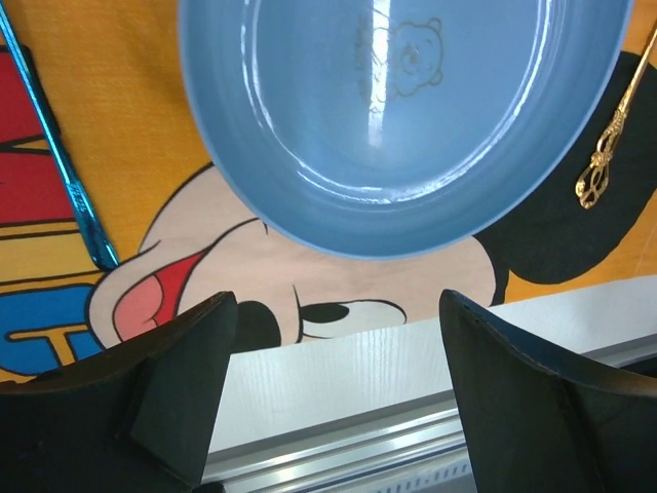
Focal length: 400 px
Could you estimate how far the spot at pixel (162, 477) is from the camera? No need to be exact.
Its depth is about 9 centimeters.
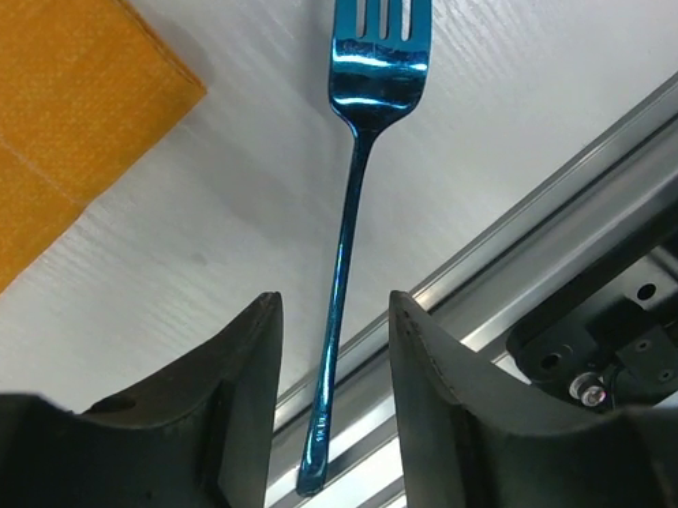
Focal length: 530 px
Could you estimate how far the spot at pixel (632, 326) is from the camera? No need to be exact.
Its depth is about 18 centimeters.
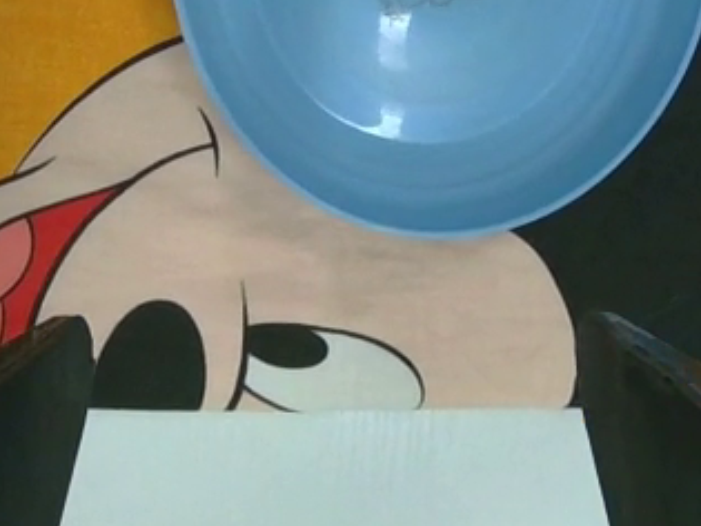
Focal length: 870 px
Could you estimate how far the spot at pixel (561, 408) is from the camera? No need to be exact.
Its depth is about 38 centimeters.
